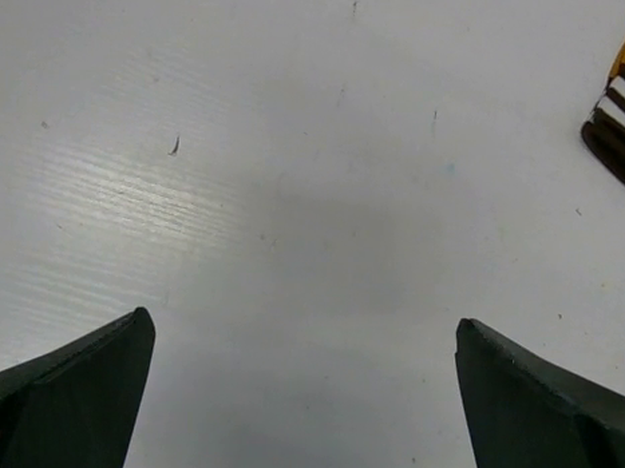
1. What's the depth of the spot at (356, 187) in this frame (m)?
0.330 m
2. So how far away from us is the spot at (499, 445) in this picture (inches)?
4.3 in
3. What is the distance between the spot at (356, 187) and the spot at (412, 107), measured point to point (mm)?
67 mm
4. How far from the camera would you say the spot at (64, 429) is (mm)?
99 mm
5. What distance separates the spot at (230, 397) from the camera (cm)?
30.0 cm
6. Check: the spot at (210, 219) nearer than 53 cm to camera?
yes
